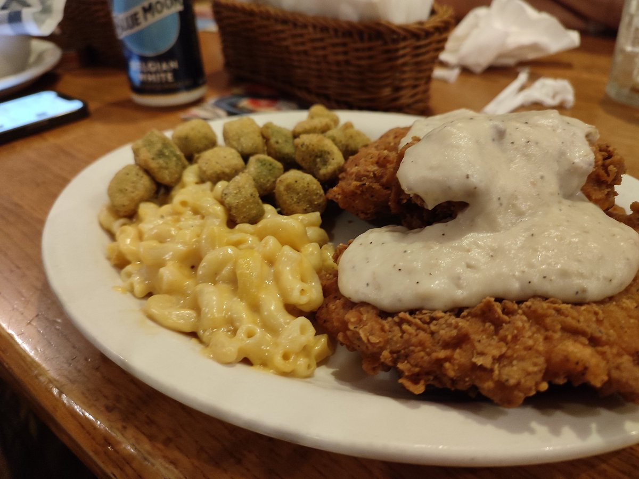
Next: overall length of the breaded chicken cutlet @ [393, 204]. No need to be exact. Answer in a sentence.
I'd guess 13 centimetres.
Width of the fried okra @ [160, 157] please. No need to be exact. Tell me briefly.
Somewhere near 2 centimetres.
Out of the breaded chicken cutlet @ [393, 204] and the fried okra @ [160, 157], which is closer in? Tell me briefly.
The breaded chicken cutlet, by the look of it.
